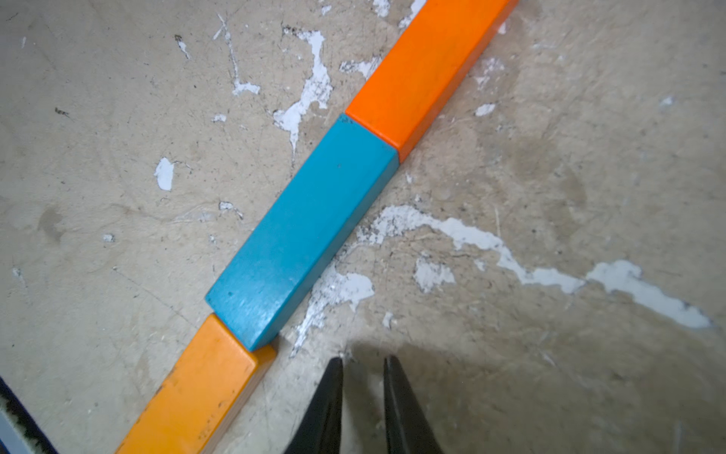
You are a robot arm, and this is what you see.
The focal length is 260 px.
hand lateral shift for the orange block @ (399, 101):
Right by 0.014 m
forward gap from the jaw tips along the tool axis to the orange block @ (399, 101):
0.049 m
depth to the blue block @ (270, 275):
0.098 m
required lateral move for the blue block @ (270, 275):
Left
hand-cam up/down offset from the gripper's centerline to the blue block @ (270, 275):
Up by 0.029 m
